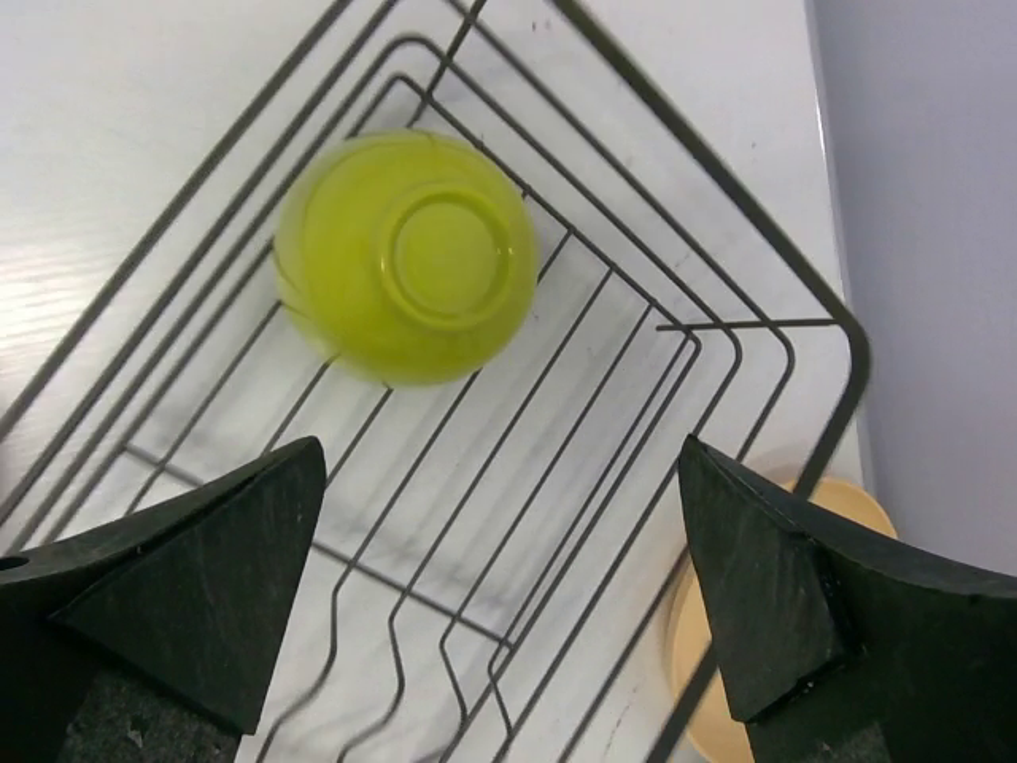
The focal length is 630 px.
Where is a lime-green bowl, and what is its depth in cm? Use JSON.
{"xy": [407, 242], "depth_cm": 21.9}
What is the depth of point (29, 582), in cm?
6.6
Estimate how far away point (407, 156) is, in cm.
22.0
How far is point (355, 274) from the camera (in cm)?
22.2
